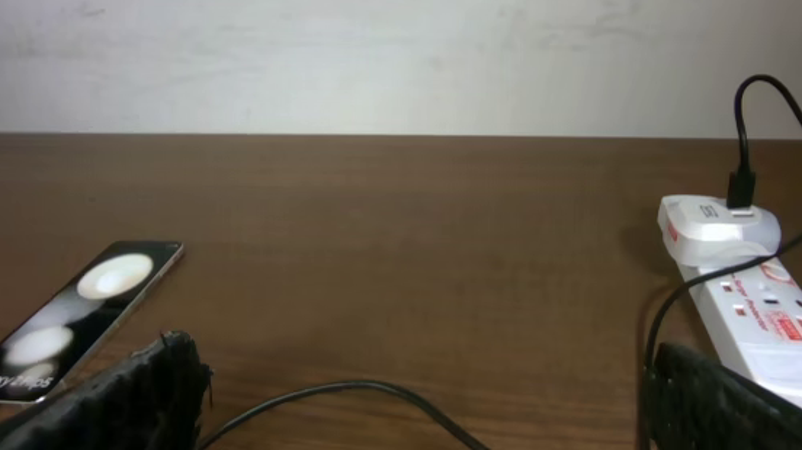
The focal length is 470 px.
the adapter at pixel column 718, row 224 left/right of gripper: Right
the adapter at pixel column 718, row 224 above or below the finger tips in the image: Above
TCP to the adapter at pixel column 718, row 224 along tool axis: 21.8 cm
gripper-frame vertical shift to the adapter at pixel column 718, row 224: Down 8.9 cm
